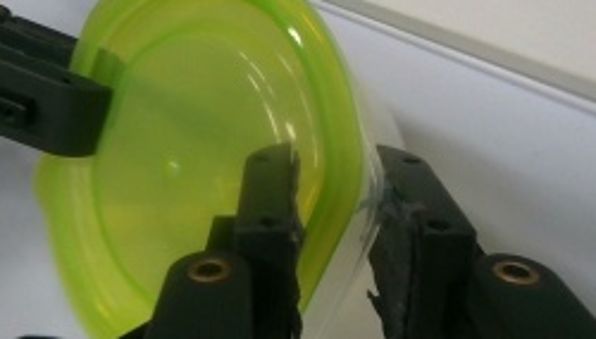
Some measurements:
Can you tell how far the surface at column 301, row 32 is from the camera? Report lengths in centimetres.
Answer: 11.8 cm
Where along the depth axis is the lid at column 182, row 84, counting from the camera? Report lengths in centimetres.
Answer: 13.5 cm
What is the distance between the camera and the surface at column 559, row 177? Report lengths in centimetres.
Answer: 17.0 cm
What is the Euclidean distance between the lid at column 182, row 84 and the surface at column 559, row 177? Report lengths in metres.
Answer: 0.122 m
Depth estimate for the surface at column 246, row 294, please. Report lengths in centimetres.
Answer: 6.6 cm
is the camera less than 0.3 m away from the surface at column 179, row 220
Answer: yes
